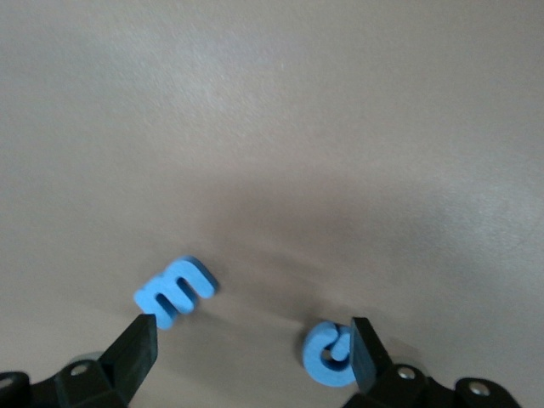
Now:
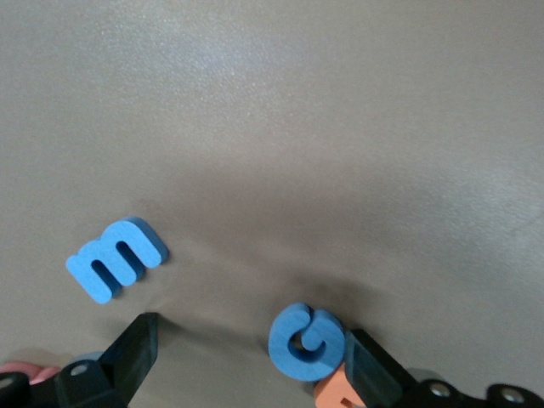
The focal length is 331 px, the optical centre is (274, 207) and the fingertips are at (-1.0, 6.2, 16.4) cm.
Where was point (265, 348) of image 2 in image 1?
[301, 361]
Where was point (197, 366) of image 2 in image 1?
[243, 380]
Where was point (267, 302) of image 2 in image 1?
[301, 321]
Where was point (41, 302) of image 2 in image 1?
[111, 330]
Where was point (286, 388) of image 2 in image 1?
[320, 393]
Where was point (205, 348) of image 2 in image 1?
[250, 365]
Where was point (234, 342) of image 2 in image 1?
[273, 357]
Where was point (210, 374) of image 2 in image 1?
[254, 386]
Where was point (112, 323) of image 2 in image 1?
[174, 345]
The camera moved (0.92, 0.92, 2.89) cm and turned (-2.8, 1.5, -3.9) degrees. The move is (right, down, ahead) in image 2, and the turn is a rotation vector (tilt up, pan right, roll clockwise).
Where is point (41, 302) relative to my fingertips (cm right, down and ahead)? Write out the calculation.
In image 1: (111, 330)
Lens distortion: small
With the camera's turn undone = (111, 330) rotated by (2.8, -1.5, 3.9) degrees = (95, 302)
Disparity in x = 95 - 41 = 54 px
Pixels from centre = 95 - 274 = -179 px
Depth = (focal length × move right - pixels from centre × move ahead) / disparity = (331 × 0.92 - (-179) × 2.89) / 54 = (304.52 - (-517.31)) / 54 = 821.83 / 54 = 15.2 cm
Right of the camera ≈ -10.9 cm
Down from the camera ≈ 4.4 cm
Offset = (right, down, depth) - fingertips = (-10.9, 4.4, 15.2) - (-1.0, 6.2, 16.4) = (-9.9, -1.8, -1.2) cm
Between the fingers? no
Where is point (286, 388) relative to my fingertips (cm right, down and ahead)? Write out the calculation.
In image 1: (320, 393)
Lens distortion: small, but the point shifts too little to triangulate reliably
Depth ≈ 14.9 cm
Right of the camera = (x - centre x) × depth / focal length = (286 - 274) × 14.9 / 331 = 0.5 cm
Down from the camera = (y - centre y) × depth / focal length = (388 - 207) × 14.9 / 331 = 8.1 cm
Offset = (right, down, depth) - fingertips = (0.5, 8.1, 14.9) - (-1.0, 6.2, 16.4) = (1.5, 1.9, -1.5) cm
Between the fingers? no
